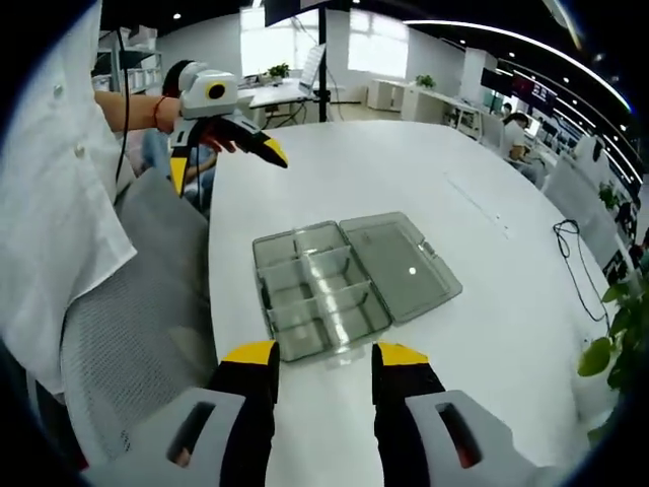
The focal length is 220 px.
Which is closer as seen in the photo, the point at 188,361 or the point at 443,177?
the point at 188,361

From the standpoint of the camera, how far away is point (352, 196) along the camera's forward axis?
1.338 feet

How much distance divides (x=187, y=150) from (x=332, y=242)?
0.227 meters

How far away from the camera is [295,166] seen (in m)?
0.488

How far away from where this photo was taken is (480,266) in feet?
0.971

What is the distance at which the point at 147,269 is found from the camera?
0.201 meters

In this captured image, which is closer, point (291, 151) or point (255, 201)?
point (255, 201)

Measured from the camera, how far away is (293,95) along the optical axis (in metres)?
0.717

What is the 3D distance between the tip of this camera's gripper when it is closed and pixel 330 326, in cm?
11.5

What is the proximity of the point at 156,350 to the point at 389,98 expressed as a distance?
5.150 meters

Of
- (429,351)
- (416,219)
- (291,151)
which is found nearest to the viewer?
(429,351)

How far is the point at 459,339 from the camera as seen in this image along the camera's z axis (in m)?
0.218

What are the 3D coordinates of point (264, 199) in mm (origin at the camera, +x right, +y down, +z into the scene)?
(-119, -96, 401)

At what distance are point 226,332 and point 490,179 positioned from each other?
2.624ft

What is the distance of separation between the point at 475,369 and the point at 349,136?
707 mm

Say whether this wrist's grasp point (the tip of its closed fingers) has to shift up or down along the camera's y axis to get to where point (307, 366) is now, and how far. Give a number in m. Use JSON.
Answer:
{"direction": "down", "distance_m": 0.066}

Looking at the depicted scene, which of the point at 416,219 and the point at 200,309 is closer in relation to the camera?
the point at 200,309

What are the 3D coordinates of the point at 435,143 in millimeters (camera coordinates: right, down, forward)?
(426, -405, 677)

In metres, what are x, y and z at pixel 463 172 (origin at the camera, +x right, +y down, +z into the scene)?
(0.423, -0.231, 0.526)

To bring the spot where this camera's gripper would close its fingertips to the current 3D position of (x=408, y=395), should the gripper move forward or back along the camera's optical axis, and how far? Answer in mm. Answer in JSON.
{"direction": "back", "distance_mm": 66}

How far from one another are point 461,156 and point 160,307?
3.009ft

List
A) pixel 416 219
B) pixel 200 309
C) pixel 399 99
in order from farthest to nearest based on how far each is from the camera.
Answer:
pixel 399 99 → pixel 416 219 → pixel 200 309

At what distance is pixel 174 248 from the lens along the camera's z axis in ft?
0.871

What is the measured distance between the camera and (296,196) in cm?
40.6

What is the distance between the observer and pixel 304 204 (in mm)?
389

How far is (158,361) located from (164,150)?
2.774 feet

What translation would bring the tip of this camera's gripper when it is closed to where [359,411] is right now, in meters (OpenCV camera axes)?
(0.031, 0.105, 0.047)
